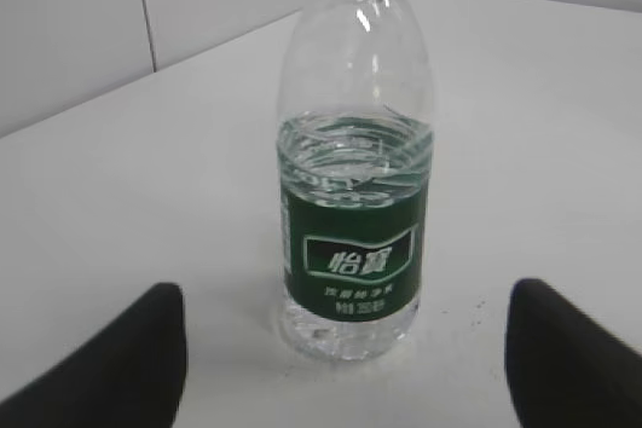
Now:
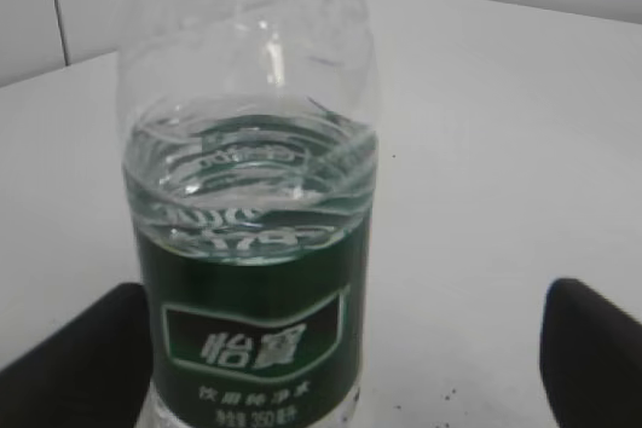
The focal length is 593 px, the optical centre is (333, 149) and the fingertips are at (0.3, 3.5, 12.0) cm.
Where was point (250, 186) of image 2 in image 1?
[355, 163]
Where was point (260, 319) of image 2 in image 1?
[365, 243]
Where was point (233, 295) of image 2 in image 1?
[346, 227]
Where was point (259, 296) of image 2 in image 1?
[365, 229]
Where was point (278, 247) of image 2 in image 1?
[373, 198]
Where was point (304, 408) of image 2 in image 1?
[389, 301]
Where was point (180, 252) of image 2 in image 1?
[315, 202]
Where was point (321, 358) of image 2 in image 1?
[400, 269]
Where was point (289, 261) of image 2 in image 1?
[383, 207]
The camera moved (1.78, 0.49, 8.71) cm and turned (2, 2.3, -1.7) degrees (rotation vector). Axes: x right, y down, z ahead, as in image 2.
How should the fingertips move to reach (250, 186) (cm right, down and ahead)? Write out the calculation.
Match in image 1: (355, 163)
Lens distortion: small
Corrected for the turn = (355, 163) rotated by (-2, -2.3, 1.7) degrees = (330, 184)
Shift in x = 330 - 250 = 80 px
Pixels from centre = 330 - 333 = -3 px
Depth = (focal length × move right - pixels from centre × move ahead) / shift = (593 × 1.78 - (-3) × 8.71) / 80 = (1055.54 - (-26.13)) / 80 = 1081.67 / 80 = 13.5 cm
Right of the camera = (x - centre x) × depth / focal length = (250 - 333) × 13.5 / 593 = -1.9 cm
Down from the camera = (y - centre y) × depth / focal length = (186 - 149) × 13.5 / 593 = 0.8 cm
Offset = (right, down, depth) - fingertips = (-1.9, 0.8, 13.5) - (0.3, 3.5, 12.0) = (-2.2, -2.7, 1.5) cm
Between the fingers? no
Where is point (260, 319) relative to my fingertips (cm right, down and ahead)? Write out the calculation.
Match in image 1: (365, 243)
Lens distortion: small
Corrected for the turn = (365, 243) rotated by (-2, -2.3, 1.7) degrees = (338, 265)
Shift in x = 338 - 260 = 78 px
Pixels from centre = 338 - 333 = 5 px
Depth = (focal length × move right - pixels from centre × move ahead) / shift = (593 × 1.78 - 5 × 8.71) / 78 = (1055.54 - 43.55) / 78 = 1011.99 / 78 = 13.0 cm
Right of the camera = (x - centre x) × depth / focal length = (260 - 333) × 13.0 / 593 = -1.6 cm
Down from the camera = (y - centre y) × depth / focal length = (319 - 149) × 13.0 / 593 = 3.7 cm
Offset = (right, down, depth) - fingertips = (-1.6, 3.7, 13.0) - (0.3, 3.5, 12.0) = (-1.9, 0.2, 1.0) cm
Between the fingers? maybe
